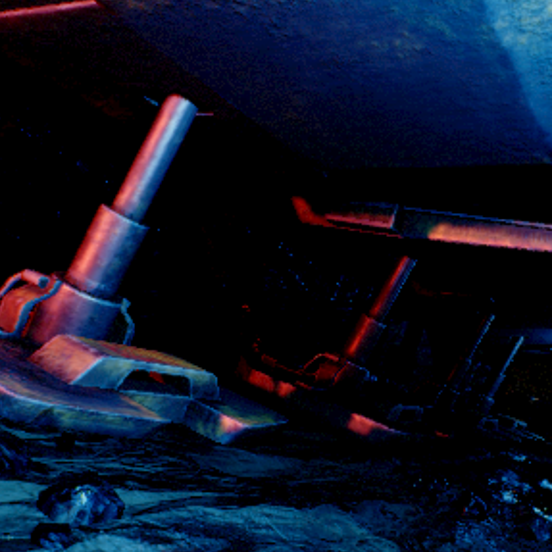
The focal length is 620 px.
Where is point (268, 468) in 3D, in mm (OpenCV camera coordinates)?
(-25, 1013, 3194)

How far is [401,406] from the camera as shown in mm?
5387

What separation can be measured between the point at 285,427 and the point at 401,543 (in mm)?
1720

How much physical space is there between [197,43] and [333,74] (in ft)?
1.94

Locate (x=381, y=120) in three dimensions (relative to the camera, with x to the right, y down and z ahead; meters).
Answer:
(0.56, -0.77, 3.18)

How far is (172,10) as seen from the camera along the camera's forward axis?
9.01ft

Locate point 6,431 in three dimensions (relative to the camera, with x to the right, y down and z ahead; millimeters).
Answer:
(-932, 580, 2418)

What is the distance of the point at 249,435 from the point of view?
3400 mm

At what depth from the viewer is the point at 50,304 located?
3.63 m

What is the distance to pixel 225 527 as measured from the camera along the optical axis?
86.2 inches

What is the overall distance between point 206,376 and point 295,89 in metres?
1.57

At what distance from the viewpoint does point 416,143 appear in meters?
3.34

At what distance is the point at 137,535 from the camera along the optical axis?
193cm

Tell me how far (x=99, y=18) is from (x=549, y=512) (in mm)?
4518

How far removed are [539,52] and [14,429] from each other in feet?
7.99

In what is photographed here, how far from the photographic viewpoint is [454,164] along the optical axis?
11.4 feet

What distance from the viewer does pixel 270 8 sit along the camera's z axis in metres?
2.54
